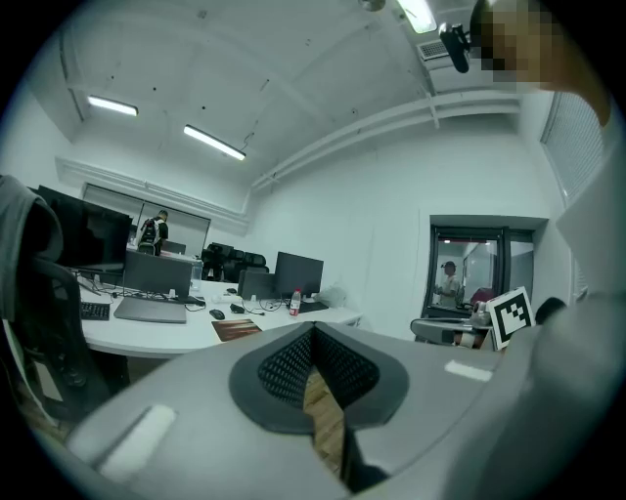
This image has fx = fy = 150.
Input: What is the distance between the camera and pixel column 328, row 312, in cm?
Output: 127.5cm
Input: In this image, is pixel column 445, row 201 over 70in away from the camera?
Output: No
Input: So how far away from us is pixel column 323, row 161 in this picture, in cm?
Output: 239.0cm
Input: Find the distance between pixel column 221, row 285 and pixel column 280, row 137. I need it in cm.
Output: 279.6cm
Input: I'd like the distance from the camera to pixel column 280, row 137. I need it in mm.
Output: 2426mm
